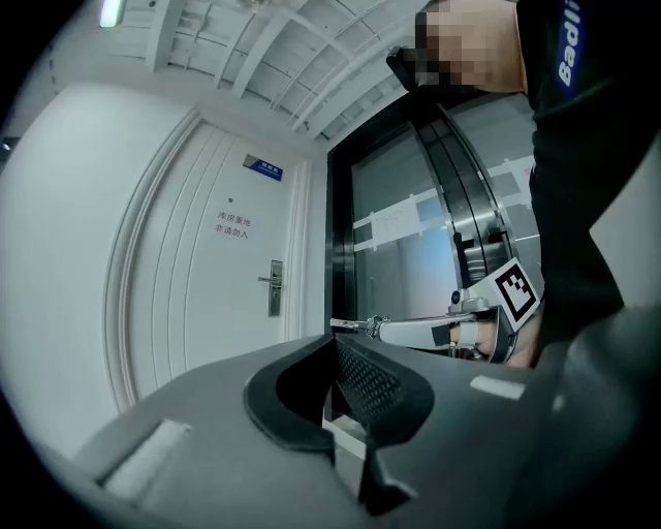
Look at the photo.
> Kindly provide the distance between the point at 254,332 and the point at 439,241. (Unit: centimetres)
115.5cm
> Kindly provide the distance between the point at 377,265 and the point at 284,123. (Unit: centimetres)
161.3cm
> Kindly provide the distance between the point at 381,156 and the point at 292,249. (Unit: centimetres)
108.2cm
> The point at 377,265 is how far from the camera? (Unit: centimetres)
102.7cm
